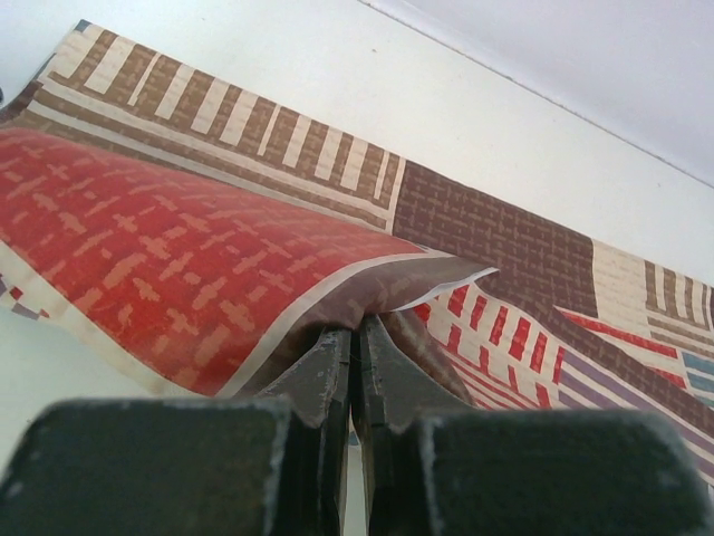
what is distance of the spot at (x=687, y=436) to the camera
(A) 711 mm
(B) 324 mm
-> (B) 324 mm
Which is nearer in depth, the spot at (x=649, y=391) or the spot at (x=280, y=371)?
(A) the spot at (x=649, y=391)
(B) the spot at (x=280, y=371)
-> (B) the spot at (x=280, y=371)
Find the depth of the spot at (x=579, y=103).
(A) 512 mm
(B) 154 mm
(C) 343 mm
(D) 230 mm
-> (A) 512 mm
distance from camera to the spot at (x=80, y=348)?
(A) 299 mm
(B) 208 mm
(C) 101 mm
(D) 145 mm
-> (B) 208 mm
Work out how far the spot at (x=94, y=109) is from the spot at (x=579, y=103).
(A) 253 mm
(B) 500 mm
-> (B) 500 mm
